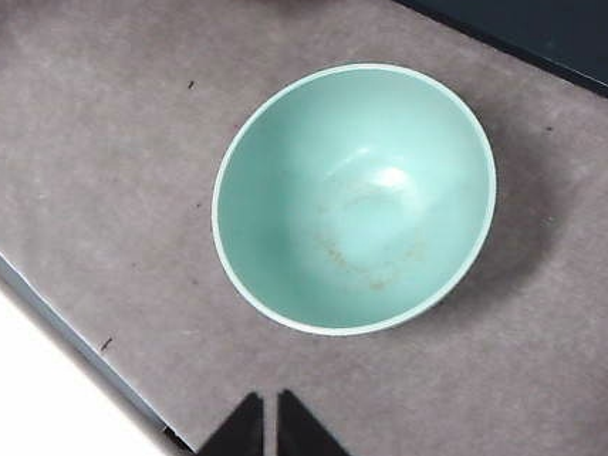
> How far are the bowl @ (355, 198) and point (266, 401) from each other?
around 10.9 cm
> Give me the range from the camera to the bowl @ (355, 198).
around 32.1 cm
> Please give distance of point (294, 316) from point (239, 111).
around 14.0 cm
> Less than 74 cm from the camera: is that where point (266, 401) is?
yes
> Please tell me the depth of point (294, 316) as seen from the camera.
around 27.6 cm
